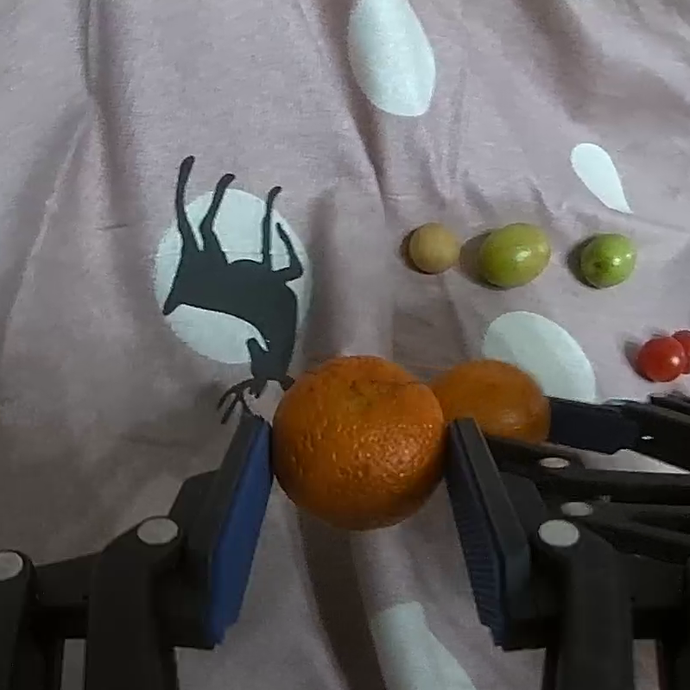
Input: If the arm is centered on the red tomato at [663, 355] and needs to be centered on the orange at [356, 429], does it move left or right in the camera view?
Output: left
Input: Which side of the red tomato at [663, 355], left or right in the image, would need padding to protect it from a sideways knock against the orange at [356, 429]?
Output: left
Input: Suppose a sound pulse were emitted from the camera. Which would it hit later, the orange at [356, 429] or the red tomato at [663, 355]?
Output: the red tomato
